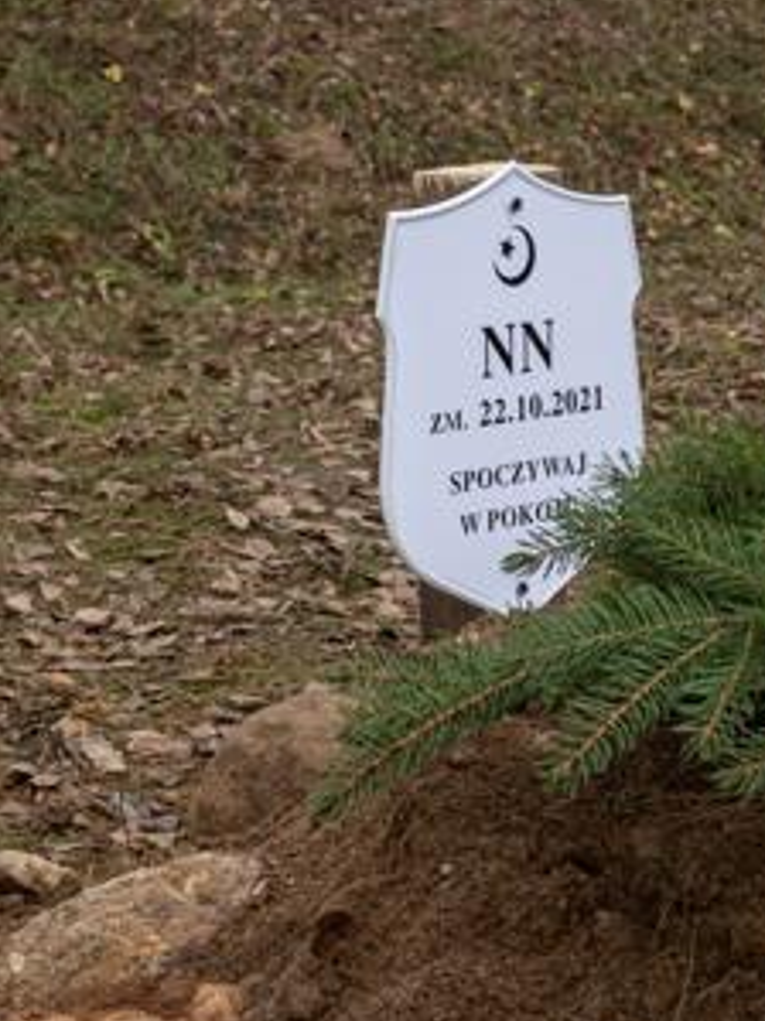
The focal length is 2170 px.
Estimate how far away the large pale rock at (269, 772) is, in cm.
399.2
